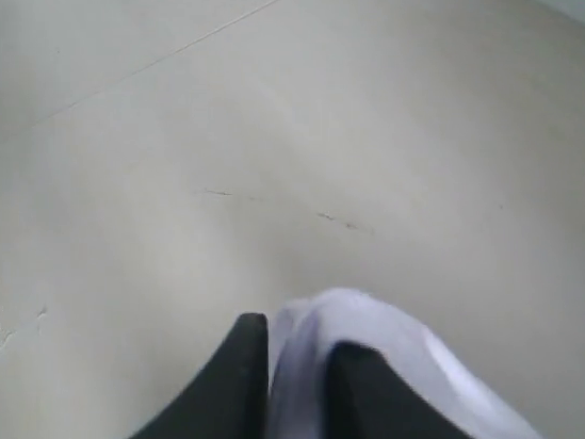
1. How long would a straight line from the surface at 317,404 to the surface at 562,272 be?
~34.4 cm
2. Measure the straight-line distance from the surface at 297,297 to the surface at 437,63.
~29.8 cm
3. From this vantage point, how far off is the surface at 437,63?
~55.5 cm
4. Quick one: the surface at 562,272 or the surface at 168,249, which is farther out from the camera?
the surface at 168,249
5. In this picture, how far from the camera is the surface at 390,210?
~46.4 cm
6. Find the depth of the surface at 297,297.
~43.7 cm
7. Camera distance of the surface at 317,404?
~11.7 cm
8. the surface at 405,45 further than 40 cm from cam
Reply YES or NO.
YES
